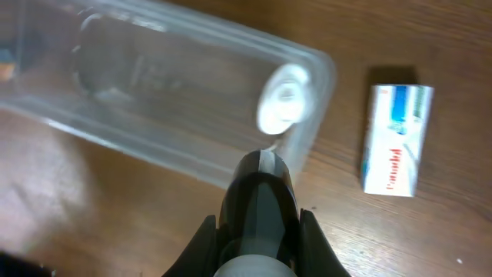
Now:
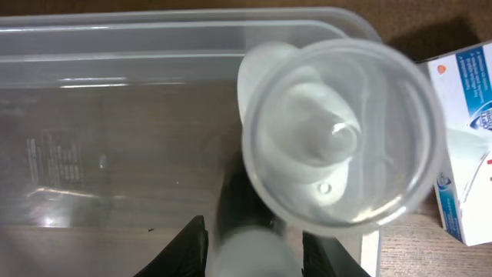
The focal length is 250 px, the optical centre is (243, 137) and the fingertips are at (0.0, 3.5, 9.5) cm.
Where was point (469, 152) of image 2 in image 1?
[383, 142]
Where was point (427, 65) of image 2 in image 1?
[377, 86]
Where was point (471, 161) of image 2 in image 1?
[383, 147]
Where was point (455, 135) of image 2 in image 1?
[379, 130]
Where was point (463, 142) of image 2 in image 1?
[381, 135]
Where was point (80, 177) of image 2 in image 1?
[160, 88]
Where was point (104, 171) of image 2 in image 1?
[176, 89]
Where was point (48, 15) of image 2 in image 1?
out of view
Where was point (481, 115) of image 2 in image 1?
[397, 124]
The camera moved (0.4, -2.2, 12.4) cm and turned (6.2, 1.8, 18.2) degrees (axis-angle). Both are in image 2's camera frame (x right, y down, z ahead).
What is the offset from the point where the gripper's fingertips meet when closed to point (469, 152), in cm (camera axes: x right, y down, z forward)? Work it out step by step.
In image 1: (383, 142)
Lens distortion: small
Corrected for the turn = (383, 142) rotated by (-6.2, -1.8, -18.2) degrees = (372, 126)
Shift in x = 372 - 469 = -97 px
Pixels from centre = 372 - 243 = 129 px
Depth = (focal length · move right - pixels from centre · move ahead) / shift = (250 · 0.4 - 129 · 12.4) / (-97) = (100 - 1599.6) / (-97) = -1499.6 / (-97) = 15.5 cm
Right of the camera ≈ 14.2 cm
Down from the camera ≈ 0.9 cm
From the fingertips = (right, down, depth) - fingertips = (14.2, 0.9, 15.5) - (0.0, 3.5, 9.5) = (14.2, -2.6, 6.0) cm
Would the fingertips close on that exact spot? no
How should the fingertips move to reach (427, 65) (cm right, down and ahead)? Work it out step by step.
In image 1: (377, 86)
Lens distortion: small
Corrected for the turn = (377, 86) rotated by (-6.2, -1.8, -18.2) degrees = (347, 77)
Shift in x = 347 - 427 = -80 px
Pixels from centre = 347 - 243 = 104 px
Depth = (focal length · move right - pixels from centre · move ahead) / shift = (250 · 0.4 - 104 · 12.4) / (-80) = (100 - 1289.6) / (-80) = -1189.6 / (-80) = 14.9 cm
Right of the camera ≈ 11.1 cm
Down from the camera ≈ -4.4 cm
From the fingertips = (right, down, depth) - fingertips = (11.1, -4.4, 14.9) - (0.0, 3.5, 9.5) = (11.1, -7.9, 5.4) cm
Would the fingertips close on that exact spot? no
